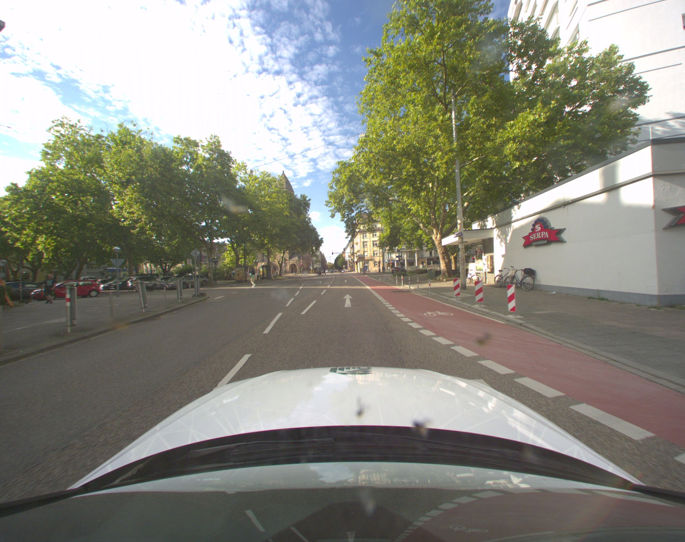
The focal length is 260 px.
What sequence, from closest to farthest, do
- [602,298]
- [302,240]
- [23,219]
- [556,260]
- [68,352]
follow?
[68,352] < [602,298] < [556,260] < [23,219] < [302,240]

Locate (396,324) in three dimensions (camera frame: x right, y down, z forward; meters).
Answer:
(1.29, 1.44, 6.78)

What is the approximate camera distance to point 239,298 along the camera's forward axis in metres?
14.4

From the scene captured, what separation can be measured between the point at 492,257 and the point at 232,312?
15121mm

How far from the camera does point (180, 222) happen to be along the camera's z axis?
1031 inches

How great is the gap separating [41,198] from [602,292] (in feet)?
152

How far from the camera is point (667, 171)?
22.6ft

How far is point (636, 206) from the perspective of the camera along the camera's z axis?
24.1 ft

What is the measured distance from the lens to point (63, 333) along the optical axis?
6.47m

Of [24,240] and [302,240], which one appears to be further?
[302,240]

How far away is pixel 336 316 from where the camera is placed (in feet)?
26.3

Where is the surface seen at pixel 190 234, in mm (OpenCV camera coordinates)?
(-22783, -4963, 37310)

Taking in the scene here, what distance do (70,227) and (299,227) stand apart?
3152 cm

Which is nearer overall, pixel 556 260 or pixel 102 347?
pixel 102 347

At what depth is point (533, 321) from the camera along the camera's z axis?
6.60 meters

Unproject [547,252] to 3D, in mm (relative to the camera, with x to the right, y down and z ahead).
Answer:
(8770, -752, 11245)

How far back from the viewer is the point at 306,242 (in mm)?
56311

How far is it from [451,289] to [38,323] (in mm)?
14831

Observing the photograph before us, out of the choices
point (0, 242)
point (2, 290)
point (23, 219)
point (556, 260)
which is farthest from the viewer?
point (23, 219)

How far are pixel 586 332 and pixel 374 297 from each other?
8.45 meters

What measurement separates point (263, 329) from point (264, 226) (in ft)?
131

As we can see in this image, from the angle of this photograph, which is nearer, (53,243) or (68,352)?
(68,352)

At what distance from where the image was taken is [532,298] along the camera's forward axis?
999 centimetres
